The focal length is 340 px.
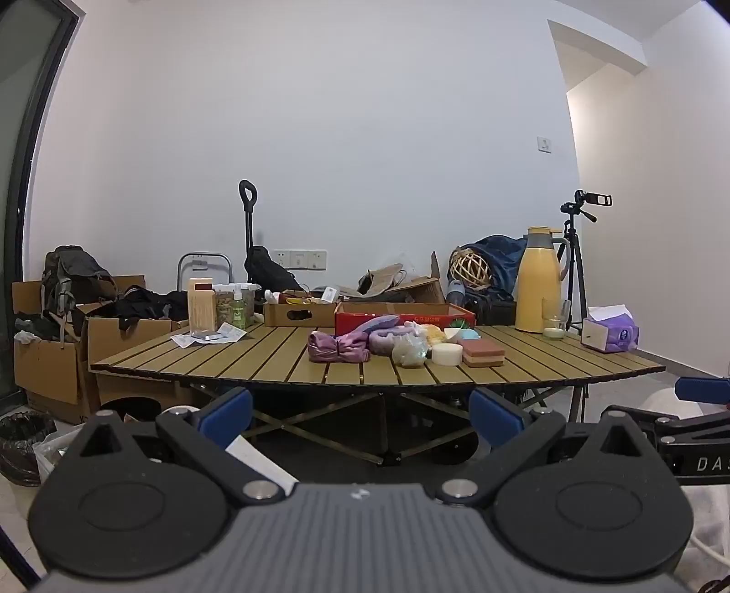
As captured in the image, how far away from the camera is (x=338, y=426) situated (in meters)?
0.612

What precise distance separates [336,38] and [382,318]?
1.620m

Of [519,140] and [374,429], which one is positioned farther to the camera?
[519,140]

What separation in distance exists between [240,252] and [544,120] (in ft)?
5.770

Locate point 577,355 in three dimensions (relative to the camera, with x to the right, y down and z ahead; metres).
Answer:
(0.469, 0.105, 0.630)

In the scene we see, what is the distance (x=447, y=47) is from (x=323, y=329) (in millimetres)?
1655

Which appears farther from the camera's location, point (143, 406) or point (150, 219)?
point (150, 219)

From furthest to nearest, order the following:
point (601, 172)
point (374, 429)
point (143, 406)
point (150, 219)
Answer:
point (601, 172) > point (150, 219) > point (143, 406) > point (374, 429)

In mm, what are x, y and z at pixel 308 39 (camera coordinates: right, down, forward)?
(-285, -1428, 1387)

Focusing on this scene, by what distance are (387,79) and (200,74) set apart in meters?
1.008

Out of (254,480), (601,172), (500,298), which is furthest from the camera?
(601,172)

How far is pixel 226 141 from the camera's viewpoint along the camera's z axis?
144.4 cm

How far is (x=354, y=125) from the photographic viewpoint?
1465 millimetres

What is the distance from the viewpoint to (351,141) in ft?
4.839

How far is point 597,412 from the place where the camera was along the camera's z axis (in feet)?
4.341

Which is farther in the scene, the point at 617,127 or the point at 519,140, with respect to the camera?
the point at 617,127

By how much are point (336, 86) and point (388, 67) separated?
296 mm

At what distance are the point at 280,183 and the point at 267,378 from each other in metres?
1.213

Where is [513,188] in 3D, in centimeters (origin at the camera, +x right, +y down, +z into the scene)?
(76.0, -59.4, 151.9)

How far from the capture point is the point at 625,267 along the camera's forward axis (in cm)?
205.9

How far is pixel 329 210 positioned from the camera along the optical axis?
1.511 metres

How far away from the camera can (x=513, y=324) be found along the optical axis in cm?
109.5

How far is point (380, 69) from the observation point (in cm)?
143.0
